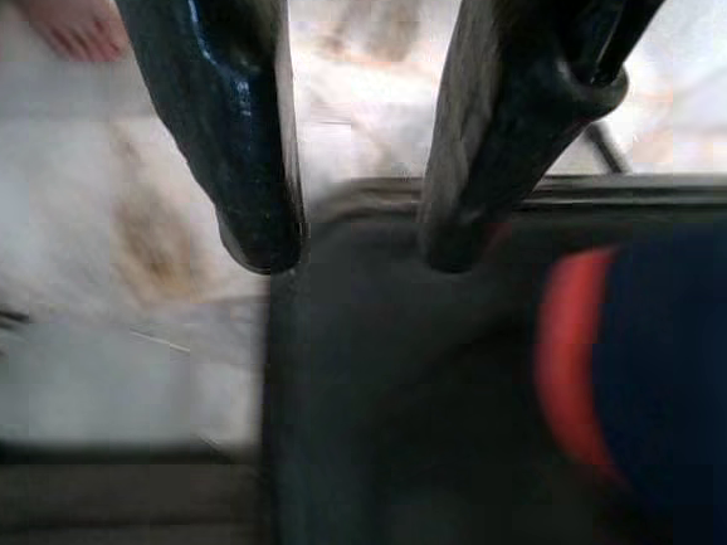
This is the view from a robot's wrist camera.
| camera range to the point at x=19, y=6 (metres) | 0.553 |
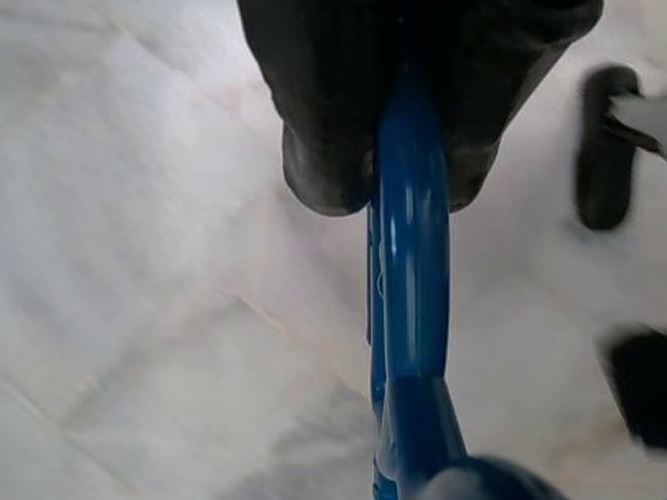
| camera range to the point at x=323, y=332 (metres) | 0.644 |
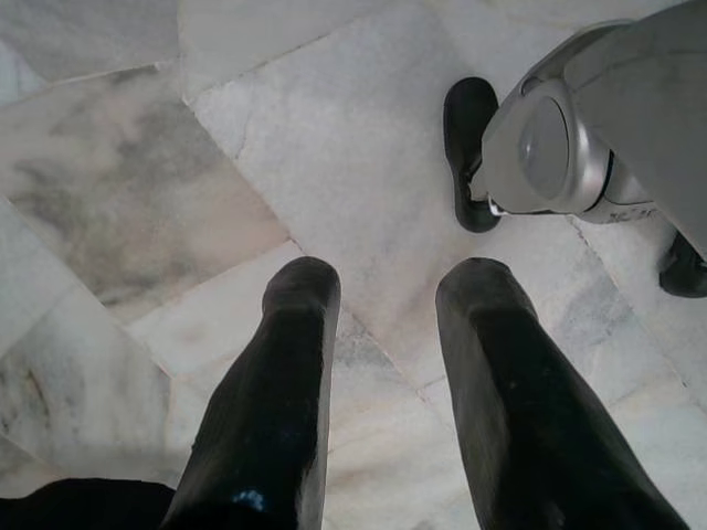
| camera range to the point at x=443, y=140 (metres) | 0.551 |
